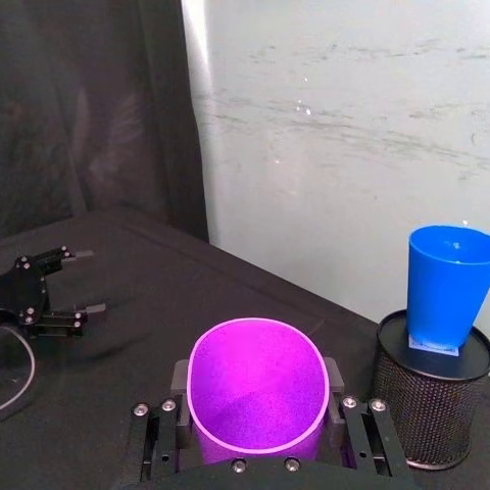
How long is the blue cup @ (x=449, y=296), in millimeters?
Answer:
93 millimeters.
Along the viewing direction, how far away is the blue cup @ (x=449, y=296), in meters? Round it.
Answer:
0.28 meters or so.
